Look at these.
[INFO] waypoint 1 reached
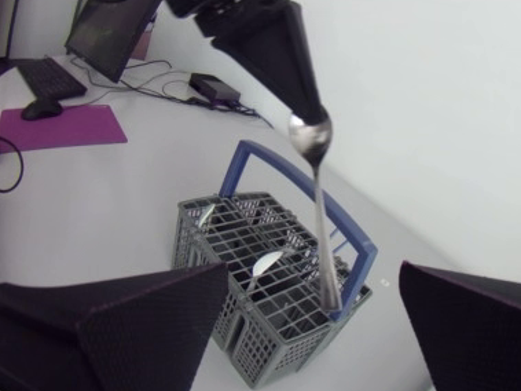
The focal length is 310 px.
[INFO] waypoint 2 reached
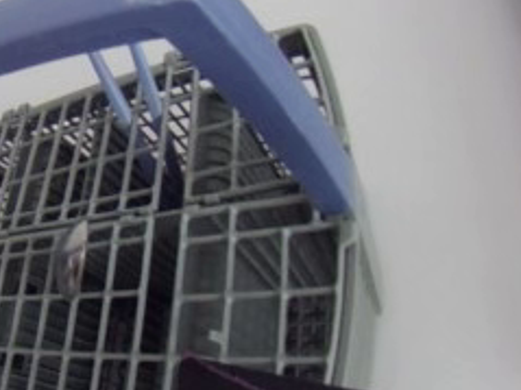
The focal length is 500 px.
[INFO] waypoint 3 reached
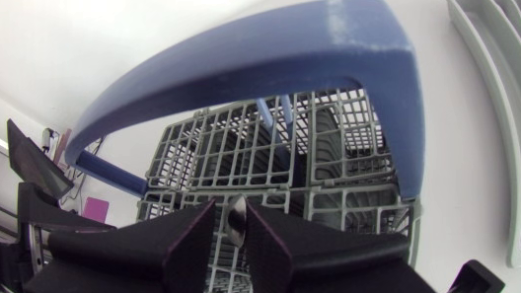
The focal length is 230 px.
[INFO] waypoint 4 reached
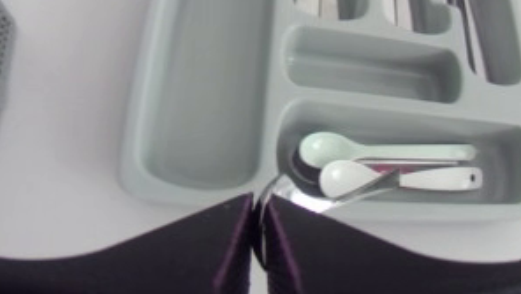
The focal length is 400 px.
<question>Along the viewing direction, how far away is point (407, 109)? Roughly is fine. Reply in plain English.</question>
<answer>242 mm from the camera.</answer>
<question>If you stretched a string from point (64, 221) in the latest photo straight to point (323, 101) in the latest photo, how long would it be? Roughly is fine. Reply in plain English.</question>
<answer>Somewhere around 188 mm.</answer>
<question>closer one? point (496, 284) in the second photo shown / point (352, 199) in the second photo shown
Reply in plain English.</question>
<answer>The nearer one is point (352, 199) in the second photo shown.</answer>
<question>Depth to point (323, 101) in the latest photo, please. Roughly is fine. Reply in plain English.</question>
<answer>Depth: 239 mm.</answer>
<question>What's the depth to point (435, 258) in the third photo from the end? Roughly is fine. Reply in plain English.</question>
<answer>I'd estimate 251 mm.</answer>
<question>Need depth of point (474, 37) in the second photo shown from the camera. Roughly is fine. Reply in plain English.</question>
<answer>I'd estimate 301 mm.</answer>
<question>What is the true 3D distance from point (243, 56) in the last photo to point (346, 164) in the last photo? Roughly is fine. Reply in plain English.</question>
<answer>Somewhere around 106 mm.</answer>
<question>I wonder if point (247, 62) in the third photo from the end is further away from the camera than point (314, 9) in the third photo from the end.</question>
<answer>No</answer>
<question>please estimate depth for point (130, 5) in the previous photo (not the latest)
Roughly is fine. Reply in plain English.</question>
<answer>About 533 mm from the camera.</answer>
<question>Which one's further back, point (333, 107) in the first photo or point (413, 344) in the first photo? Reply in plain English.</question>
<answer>Point (333, 107) in the first photo is farther.</answer>
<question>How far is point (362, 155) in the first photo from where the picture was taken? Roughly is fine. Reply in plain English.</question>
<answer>Roughly 872 mm from the viewpoint.</answer>
